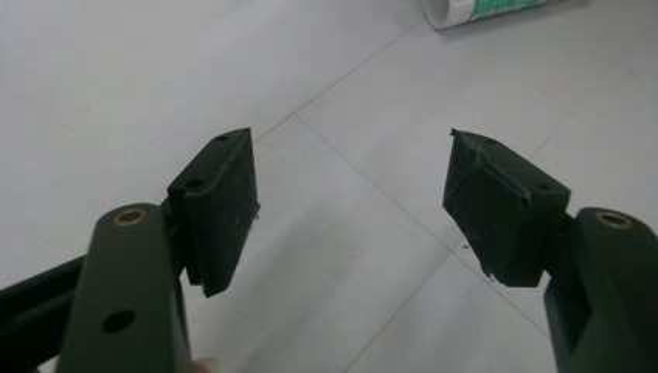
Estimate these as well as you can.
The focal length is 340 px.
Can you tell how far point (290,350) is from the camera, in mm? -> about 115 millimeters
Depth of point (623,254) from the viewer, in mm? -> about 61 millimeters
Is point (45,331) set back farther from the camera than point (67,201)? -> no
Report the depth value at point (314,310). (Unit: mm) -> about 121 millimeters
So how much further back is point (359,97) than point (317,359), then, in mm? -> about 51 millimeters
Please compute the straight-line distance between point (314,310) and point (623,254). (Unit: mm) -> about 90 millimeters
